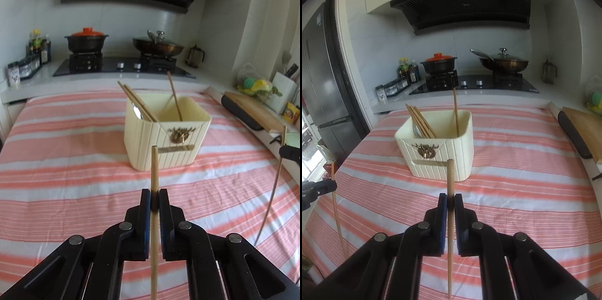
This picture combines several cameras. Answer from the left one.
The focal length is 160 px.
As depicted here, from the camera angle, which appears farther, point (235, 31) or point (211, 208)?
point (235, 31)

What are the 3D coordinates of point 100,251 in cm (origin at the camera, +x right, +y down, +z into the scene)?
(-1.9, 4.0, 5.2)

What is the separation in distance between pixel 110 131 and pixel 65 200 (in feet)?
0.731

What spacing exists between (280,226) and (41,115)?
0.754 metres

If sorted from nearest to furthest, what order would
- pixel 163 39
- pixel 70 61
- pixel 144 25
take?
pixel 70 61
pixel 163 39
pixel 144 25

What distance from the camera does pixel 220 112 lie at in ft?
2.198

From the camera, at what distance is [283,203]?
12.69 inches

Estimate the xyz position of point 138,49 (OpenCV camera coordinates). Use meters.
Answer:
(-0.068, -0.580, 0.803)

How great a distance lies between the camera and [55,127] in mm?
406

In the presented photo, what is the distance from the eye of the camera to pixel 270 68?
72.3cm

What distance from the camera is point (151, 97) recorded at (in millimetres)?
368

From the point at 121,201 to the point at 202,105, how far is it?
569mm

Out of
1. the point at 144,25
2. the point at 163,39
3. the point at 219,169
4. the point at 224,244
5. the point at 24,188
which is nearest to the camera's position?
the point at 224,244

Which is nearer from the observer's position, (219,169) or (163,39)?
(219,169)

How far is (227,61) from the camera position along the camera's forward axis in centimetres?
86.3

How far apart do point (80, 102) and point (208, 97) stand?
2.018 ft

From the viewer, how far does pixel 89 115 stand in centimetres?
46.9

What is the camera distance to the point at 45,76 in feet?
1.937

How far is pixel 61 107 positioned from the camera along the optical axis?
49.0 cm

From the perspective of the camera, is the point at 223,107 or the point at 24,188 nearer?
the point at 24,188

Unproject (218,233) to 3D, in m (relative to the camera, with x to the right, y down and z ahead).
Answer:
(0.128, 0.158, 0.255)

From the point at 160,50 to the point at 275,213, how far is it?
2.868ft

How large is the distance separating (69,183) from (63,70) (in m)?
0.650
